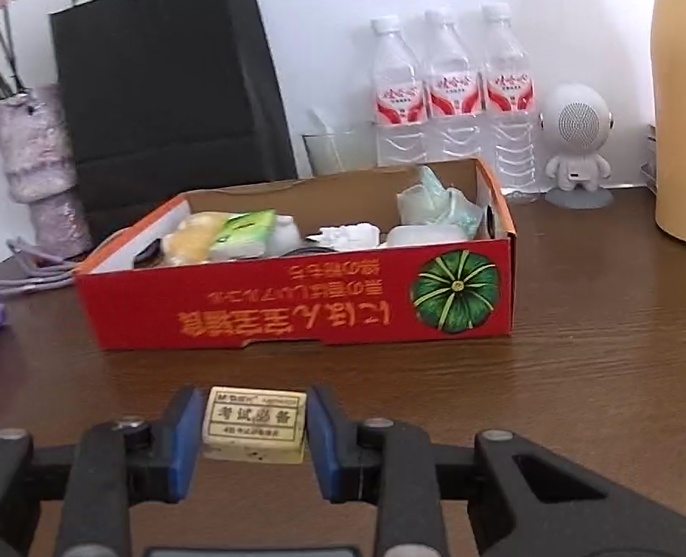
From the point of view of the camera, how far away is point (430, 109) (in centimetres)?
57.8

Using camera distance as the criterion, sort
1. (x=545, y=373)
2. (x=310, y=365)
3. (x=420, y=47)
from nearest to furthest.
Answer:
(x=545, y=373) < (x=310, y=365) < (x=420, y=47)

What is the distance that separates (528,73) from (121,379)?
50.0 centimetres

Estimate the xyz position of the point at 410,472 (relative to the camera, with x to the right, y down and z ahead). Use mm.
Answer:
(11, 30, 82)

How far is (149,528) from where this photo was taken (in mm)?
238

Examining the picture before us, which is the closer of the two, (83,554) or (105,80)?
(83,554)

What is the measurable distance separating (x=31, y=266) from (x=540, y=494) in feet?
2.36

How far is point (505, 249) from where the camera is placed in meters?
0.33

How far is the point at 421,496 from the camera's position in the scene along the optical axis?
0.243 feet

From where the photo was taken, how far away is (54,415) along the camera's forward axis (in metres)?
0.34

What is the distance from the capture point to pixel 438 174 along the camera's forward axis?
0.54 metres

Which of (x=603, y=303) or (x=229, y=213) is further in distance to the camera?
(x=229, y=213)

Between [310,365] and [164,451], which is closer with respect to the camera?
[164,451]

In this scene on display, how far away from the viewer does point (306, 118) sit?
2.151ft

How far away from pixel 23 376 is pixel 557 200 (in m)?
0.56

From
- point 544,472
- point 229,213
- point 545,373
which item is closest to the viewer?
point 544,472

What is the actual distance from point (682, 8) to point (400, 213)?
0.33m

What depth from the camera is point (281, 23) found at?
609 mm

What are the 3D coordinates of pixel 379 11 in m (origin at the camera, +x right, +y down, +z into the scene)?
(0.052, -0.308, 0.585)

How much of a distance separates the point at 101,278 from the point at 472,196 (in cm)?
35.9

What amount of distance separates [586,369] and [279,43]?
50.9cm

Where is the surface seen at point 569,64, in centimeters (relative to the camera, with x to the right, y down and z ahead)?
(27.3, -24.5, 57.2)

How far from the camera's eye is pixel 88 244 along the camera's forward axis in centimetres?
69.1
